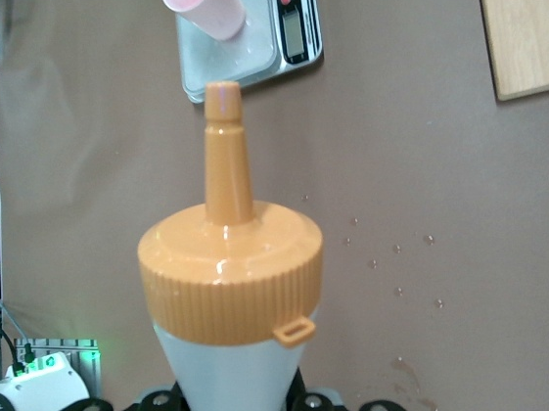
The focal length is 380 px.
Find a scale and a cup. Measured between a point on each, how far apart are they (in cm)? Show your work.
Scale: pixel (279, 38), depth ≈ 48.0 cm
Cup: pixel (217, 16), depth ≈ 44.7 cm
Difference in the image plane ≈ 7.5 cm
Depth difference = 48.0 − 44.7 = 3.3 cm
Total distance = √(difference in the image plane² + depth difference²) = √(7.5² + 3.3²) = 8.2 cm
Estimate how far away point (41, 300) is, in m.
0.699
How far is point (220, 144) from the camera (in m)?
0.092
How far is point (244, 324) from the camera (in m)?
0.093
